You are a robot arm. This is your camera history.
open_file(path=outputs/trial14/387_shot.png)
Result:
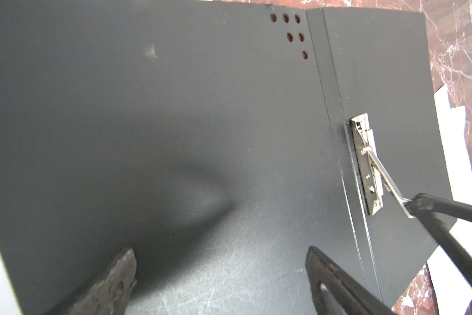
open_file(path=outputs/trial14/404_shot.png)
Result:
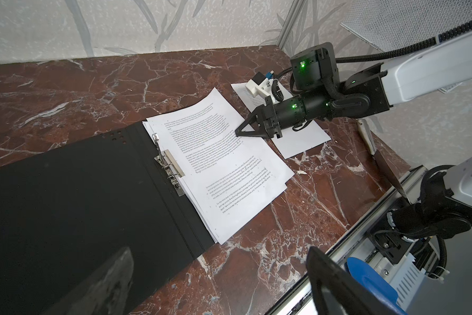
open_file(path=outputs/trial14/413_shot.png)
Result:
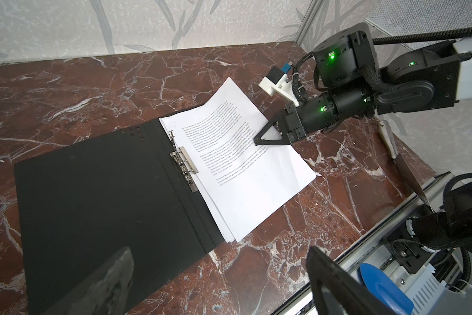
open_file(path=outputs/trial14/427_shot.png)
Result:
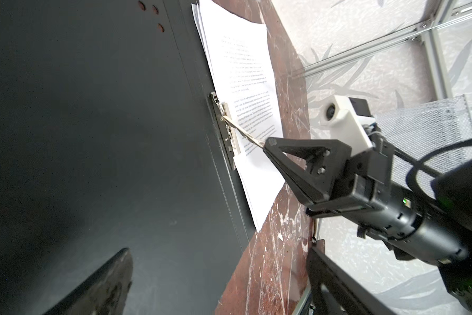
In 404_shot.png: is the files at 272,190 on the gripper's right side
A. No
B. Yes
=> B. Yes
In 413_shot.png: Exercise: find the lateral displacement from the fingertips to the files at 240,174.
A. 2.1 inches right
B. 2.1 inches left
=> A. 2.1 inches right
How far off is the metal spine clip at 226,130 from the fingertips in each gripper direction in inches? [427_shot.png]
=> 0.5 inches right, then 0.4 inches up, then 6.6 inches forward
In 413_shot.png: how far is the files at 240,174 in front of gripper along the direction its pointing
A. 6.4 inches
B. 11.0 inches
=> B. 11.0 inches
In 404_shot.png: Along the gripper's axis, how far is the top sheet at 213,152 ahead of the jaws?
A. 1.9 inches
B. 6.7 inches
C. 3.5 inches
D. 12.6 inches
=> D. 12.6 inches
